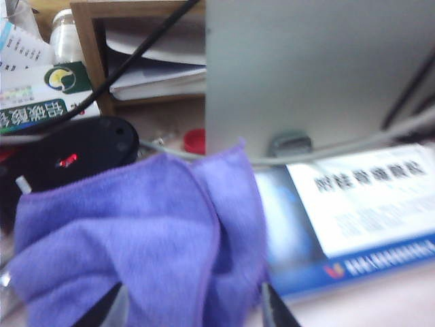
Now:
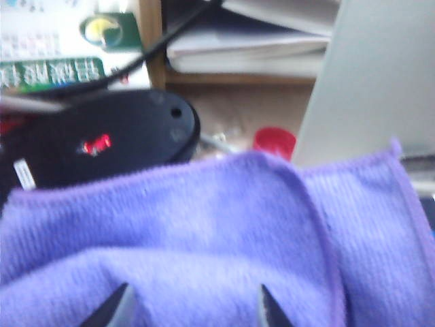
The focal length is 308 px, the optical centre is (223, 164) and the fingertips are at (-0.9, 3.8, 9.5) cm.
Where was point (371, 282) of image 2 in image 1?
[230, 216]
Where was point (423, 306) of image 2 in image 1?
[254, 224]
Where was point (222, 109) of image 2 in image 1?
[162, 119]
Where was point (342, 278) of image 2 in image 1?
[218, 216]
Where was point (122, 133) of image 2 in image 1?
[83, 150]
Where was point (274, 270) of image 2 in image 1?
[182, 218]
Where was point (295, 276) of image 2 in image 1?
[193, 220]
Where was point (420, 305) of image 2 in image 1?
[253, 224]
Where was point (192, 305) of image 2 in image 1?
[133, 243]
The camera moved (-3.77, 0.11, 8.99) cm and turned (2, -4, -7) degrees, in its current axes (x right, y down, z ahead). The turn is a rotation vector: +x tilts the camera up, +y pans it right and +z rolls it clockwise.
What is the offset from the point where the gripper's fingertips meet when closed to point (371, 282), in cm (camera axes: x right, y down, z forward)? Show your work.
Same point in image 1: (230, 216)
Lens distortion: small
Without the rotation = (230, 216) rotated by (-2, 4, 7) degrees = (245, 229)
Disparity in x = 245 - 371 = -126 px
Pixels from centre = 245 - 223 = 22 px
Depth = (focal length · move right - pixels from centre · move ahead) / disparity = (308 · (-3.77) - 22 · 8.99) / (-126) = (-1161.16 - 197.78) / (-126) = -1358.94 / (-126) = 10.8 cm
Right of the camera = (x - centre x) · depth / focal length = (371 - 223) · 10.8 / 308 = 5.2 cm
Down from the camera = (y - centre y) · depth / focal length = (282 - 164) · 10.8 / 308 = 4.1 cm
From the fingertips = (right, down, depth) - fingertips = (5.2, 4.1, 10.8) - (-0.9, 3.8, 9.5) = (6.1, 0.3, 1.3) cm
Would closing now pinch that exact spot? no
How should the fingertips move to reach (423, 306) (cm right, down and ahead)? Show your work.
Same point in image 1: (254, 224)
Lens distortion: small
Without the rotation = (254, 224) rotated by (-2, 4, 7) degrees = (268, 241)
Disparity in x = 268 - 423 = -155 px
Pixels from centre = 268 - 223 = 45 px
Depth = (focal length · move right - pixels from centre · move ahead) / disparity = (308 · (-3.77) - 45 · 8.99) / (-155) = (-1161.16 - 404.55) / (-155) = -1565.71 / (-155) = 10.1 cm
Right of the camera = (x - centre x) · depth / focal length = (423 - 223) · 10.1 / 308 = 6.6 cm
Down from the camera = (y - centre y) · depth / focal length = (306 - 164) · 10.1 / 308 = 4.7 cm
From the fingertips = (right, down, depth) - fingertips = (6.6, 4.7, 10.1) - (-0.9, 3.8, 9.5) = (7.5, 0.9, 0.6) cm
Would closing now pinch that exact spot? no
